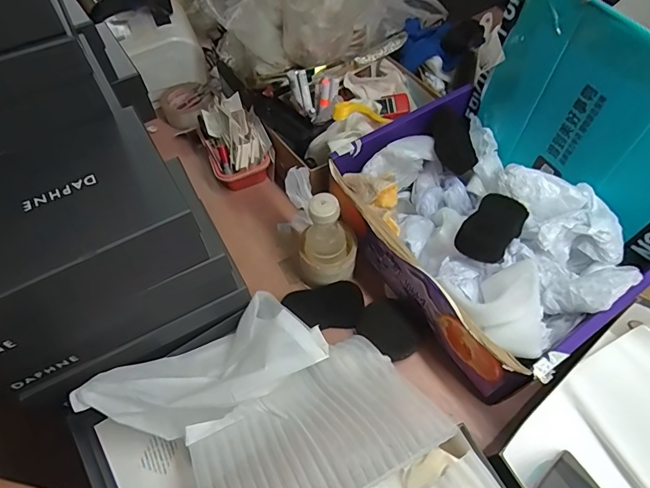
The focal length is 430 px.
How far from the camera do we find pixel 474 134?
0.693 m

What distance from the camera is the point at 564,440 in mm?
569

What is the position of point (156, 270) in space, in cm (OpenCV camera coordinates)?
(-18.1, 2.8, 46.3)

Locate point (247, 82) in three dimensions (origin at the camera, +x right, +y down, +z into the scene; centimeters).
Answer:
(-15.6, -32.4, 86.5)

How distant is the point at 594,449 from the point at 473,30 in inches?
28.89

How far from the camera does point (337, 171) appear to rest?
64.1 cm

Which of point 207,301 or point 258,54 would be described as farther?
point 258,54

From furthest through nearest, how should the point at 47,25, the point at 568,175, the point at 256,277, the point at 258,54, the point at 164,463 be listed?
the point at 258,54, the point at 256,277, the point at 568,175, the point at 164,463, the point at 47,25

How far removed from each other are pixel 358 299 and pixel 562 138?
370mm

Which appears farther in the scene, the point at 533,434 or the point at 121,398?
the point at 533,434

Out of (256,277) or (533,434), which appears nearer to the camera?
(533,434)

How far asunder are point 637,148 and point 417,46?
450 millimetres

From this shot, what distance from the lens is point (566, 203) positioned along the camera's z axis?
58.7 centimetres

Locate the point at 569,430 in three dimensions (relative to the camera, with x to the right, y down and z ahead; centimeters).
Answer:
(32.9, 25.1, 57.9)

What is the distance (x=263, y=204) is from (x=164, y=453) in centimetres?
43.0

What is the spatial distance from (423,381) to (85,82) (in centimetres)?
55.7

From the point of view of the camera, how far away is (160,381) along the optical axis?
1.712 feet

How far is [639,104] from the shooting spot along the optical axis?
0.500 metres

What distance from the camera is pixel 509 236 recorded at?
0.555 meters

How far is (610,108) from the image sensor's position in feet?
1.754

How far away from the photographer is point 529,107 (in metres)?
0.647

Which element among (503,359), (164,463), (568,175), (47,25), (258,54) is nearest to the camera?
(47,25)

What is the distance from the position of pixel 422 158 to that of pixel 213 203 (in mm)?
402
